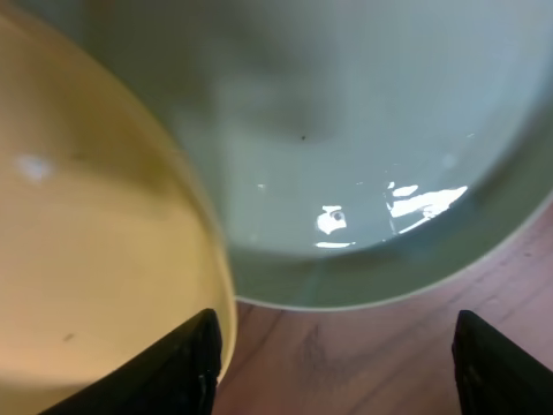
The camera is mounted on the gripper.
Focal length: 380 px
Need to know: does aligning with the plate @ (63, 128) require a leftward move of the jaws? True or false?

true

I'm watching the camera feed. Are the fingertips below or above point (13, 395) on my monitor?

above

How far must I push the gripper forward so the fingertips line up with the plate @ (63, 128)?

2.2 in

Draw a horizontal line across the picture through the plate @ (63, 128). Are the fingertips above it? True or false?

false

